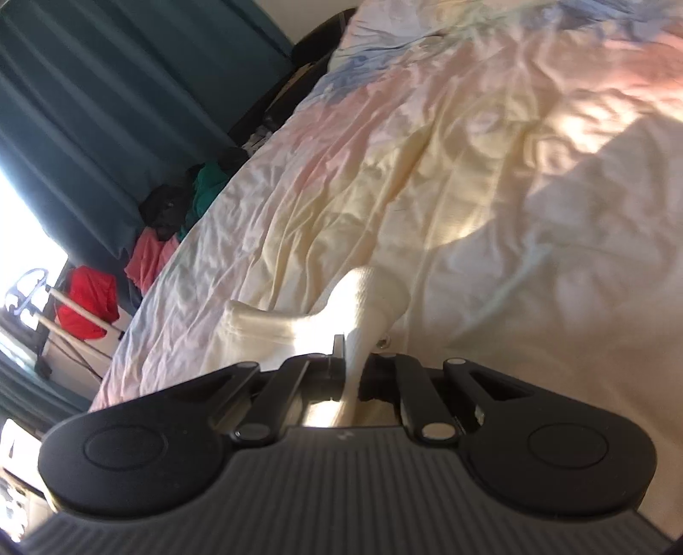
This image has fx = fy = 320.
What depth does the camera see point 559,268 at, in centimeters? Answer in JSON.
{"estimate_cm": 14.9}

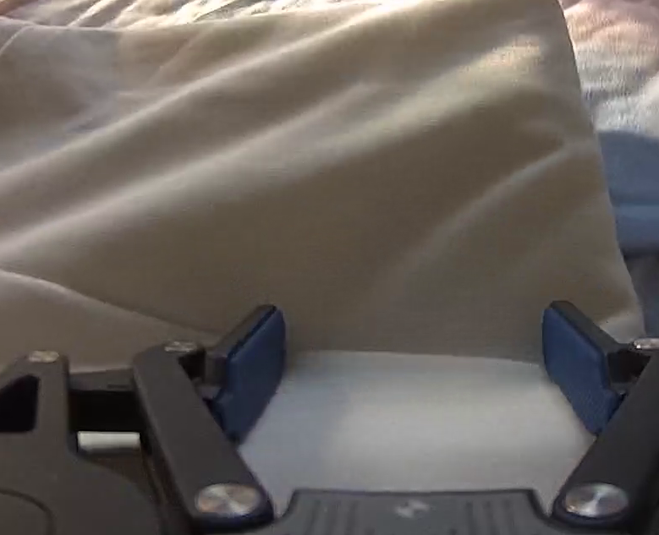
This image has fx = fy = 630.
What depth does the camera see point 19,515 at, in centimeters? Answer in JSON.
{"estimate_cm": 6.0}

